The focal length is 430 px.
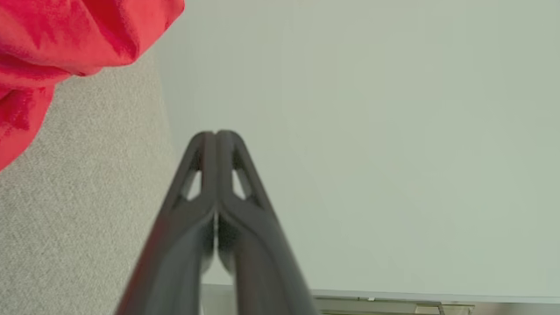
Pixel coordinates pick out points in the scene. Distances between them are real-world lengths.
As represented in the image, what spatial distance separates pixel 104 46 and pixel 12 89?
4.4 centimetres

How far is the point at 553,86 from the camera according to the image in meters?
0.799

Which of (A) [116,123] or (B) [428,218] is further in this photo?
(B) [428,218]

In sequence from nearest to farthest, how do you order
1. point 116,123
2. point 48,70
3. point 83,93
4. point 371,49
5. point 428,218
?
1. point 48,70
2. point 83,93
3. point 116,123
4. point 371,49
5. point 428,218

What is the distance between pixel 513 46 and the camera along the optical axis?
756 mm

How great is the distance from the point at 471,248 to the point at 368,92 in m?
0.463

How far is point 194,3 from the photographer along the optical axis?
27.40 inches

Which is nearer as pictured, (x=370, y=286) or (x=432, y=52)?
(x=432, y=52)

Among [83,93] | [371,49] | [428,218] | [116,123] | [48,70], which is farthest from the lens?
[428,218]

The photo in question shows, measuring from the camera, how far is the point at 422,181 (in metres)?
0.927

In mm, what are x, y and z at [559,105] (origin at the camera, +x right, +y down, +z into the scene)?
(477, -92, 822)

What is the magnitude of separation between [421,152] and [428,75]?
16.2 centimetres

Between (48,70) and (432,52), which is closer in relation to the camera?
(48,70)

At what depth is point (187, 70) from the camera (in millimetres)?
774

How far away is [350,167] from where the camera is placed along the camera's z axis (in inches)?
35.75

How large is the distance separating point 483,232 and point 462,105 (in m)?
0.325

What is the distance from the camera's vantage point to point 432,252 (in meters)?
1.045

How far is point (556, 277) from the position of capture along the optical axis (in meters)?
1.088

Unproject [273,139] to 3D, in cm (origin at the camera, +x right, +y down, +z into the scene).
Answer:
(-1.4, -3.6, 87.1)

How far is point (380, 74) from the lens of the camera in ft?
2.579

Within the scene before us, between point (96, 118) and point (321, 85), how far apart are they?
60.3 cm

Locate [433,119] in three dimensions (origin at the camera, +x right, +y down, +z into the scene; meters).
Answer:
(0.274, -0.071, 0.841)

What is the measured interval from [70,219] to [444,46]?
2.293ft
